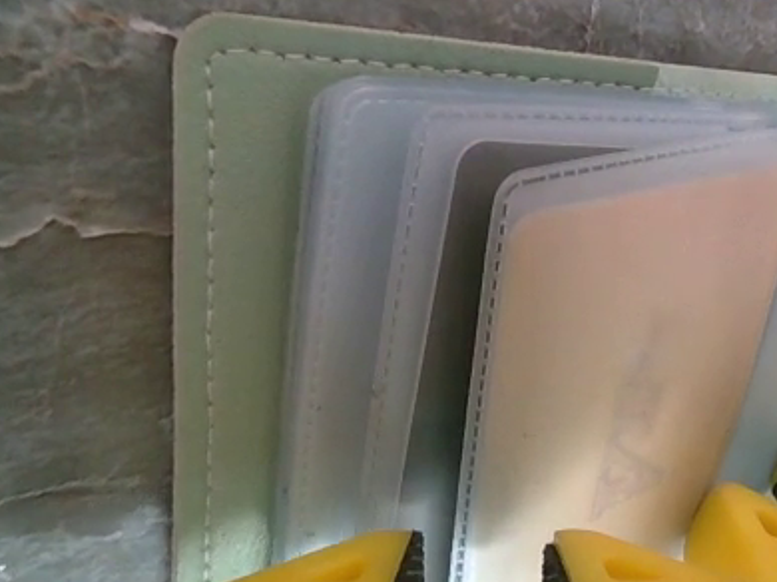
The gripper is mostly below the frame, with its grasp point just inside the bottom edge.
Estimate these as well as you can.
Along the direction of approach, how far does the open card holder near (x=224, y=293) lie ahead of the tips?
0.4 inches
gripper cam: up or down to line up with the open card holder near (x=224, y=293)?
up
Before grasping the open card holder near (x=224, y=293), should you move the gripper right? Yes or no?
no
